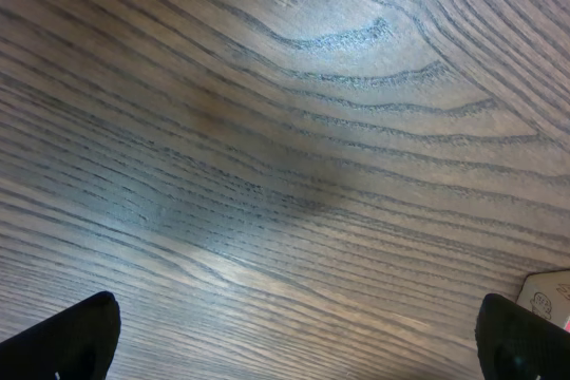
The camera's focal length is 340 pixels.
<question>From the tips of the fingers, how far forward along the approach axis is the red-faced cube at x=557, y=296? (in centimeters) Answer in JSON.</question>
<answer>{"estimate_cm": 7.1}</answer>
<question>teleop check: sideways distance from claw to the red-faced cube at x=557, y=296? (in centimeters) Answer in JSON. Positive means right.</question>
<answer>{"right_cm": 14.6}</answer>
